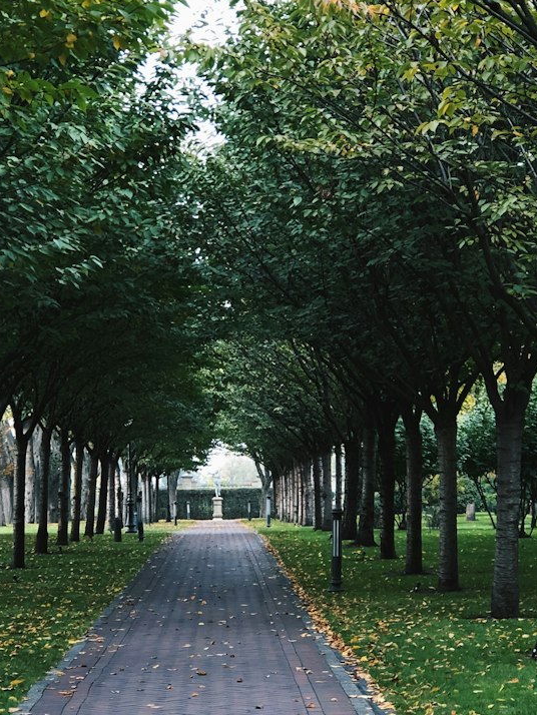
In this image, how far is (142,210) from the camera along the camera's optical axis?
20.5m

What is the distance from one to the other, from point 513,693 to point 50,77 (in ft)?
26.7

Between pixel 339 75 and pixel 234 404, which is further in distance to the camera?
pixel 234 404

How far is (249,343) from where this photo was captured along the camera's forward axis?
37046 mm

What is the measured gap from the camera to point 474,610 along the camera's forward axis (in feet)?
60.7

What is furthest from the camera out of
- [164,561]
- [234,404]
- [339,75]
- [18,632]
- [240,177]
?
[234,404]

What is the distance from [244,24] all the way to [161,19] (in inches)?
139

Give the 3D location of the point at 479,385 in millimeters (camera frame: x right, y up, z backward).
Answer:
(8176, -1070, -49780)

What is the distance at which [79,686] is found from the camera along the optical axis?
12.6m

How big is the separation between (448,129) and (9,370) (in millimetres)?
13117

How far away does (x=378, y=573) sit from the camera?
86.3 feet

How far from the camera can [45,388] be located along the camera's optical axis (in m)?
31.1

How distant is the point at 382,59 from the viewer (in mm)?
11654

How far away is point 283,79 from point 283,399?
3284cm

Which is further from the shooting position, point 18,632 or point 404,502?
point 404,502

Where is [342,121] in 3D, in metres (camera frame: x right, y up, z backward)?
(0.82, 2.63, -14.22)

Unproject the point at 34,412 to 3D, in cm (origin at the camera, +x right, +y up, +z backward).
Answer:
(-546, -127, -2940)

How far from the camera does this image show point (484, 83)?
32.7 ft

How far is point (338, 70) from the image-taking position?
1227 centimetres

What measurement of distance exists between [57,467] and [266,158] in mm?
48644

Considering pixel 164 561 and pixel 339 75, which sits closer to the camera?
pixel 339 75

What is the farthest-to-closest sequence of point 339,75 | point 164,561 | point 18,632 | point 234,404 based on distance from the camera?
point 234,404
point 164,561
point 18,632
point 339,75

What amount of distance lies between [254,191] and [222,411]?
4594 centimetres
